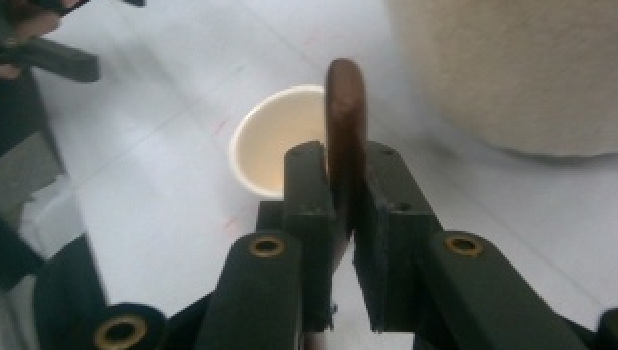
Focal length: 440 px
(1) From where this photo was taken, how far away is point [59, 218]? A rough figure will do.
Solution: 1138mm
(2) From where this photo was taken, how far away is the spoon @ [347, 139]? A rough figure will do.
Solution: 88mm
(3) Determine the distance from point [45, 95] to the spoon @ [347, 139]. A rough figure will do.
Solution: 408mm
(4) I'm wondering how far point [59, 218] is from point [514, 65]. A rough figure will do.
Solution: 1228mm
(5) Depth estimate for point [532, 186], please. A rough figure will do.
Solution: 227mm
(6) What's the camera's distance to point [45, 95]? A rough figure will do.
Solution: 400mm
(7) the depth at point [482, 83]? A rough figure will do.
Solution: 185mm
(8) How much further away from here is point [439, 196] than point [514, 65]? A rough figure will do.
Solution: 73mm
